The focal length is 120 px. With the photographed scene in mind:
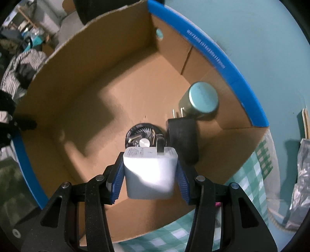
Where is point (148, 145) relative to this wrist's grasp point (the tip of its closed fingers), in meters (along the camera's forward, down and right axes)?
(0.034, -0.009, -0.003)

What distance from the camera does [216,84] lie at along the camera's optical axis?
0.422ft

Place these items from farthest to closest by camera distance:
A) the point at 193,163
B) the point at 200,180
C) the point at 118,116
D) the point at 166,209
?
the point at 118,116 > the point at 193,163 > the point at 166,209 > the point at 200,180

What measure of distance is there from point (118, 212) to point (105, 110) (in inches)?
6.93

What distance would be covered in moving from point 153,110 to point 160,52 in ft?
0.38

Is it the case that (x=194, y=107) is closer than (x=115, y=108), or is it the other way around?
(x=194, y=107)

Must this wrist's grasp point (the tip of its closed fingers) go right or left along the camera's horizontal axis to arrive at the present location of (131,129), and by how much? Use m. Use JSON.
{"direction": "left", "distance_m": 0.027}

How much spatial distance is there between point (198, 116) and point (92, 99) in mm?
183

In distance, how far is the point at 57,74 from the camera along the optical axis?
12.3 centimetres

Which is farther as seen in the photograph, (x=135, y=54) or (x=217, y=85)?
(x=135, y=54)

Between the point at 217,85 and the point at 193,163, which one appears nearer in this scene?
the point at 217,85

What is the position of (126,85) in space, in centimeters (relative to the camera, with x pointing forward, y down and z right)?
(20.1, -7.0, -4.1)

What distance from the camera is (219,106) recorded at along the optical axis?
0.509 ft

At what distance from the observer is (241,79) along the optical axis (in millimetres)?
86

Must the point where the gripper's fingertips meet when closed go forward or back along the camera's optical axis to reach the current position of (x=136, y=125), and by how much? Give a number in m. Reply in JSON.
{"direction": "forward", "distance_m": 0.039}

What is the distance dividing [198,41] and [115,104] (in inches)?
6.34

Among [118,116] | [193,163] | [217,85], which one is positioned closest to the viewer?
[217,85]

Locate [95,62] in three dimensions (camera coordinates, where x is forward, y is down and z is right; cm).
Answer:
(16.1, -10.4, -9.0)

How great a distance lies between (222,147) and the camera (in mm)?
135

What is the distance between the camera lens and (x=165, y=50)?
0.18m

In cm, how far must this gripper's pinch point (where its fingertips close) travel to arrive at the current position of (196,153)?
6.3

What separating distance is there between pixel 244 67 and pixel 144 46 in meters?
0.58

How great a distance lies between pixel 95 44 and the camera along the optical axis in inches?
5.08

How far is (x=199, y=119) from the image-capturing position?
193 millimetres

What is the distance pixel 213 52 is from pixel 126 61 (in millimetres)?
163

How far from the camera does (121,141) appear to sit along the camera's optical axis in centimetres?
19.5

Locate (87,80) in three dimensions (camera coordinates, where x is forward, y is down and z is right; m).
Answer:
(0.186, -0.082, -0.115)
